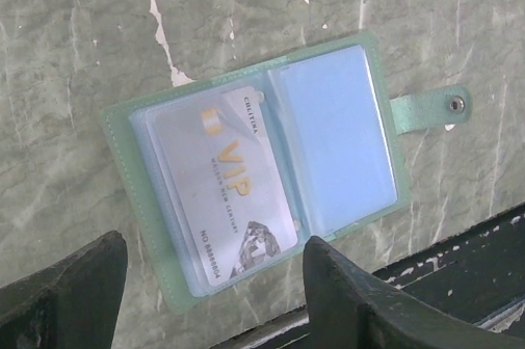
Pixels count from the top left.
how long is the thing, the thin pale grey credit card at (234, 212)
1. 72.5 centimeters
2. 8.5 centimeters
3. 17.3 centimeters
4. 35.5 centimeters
2. 8.5 centimeters
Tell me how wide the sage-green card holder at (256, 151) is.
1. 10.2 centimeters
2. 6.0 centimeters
1. 10.2 centimeters
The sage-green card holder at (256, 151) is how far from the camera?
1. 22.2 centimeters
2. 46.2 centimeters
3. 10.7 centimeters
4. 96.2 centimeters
1. 22.2 centimeters
